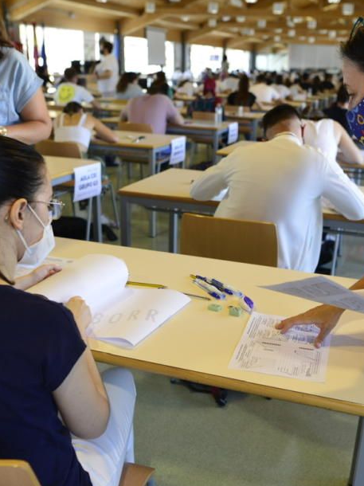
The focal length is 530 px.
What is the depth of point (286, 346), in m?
1.19
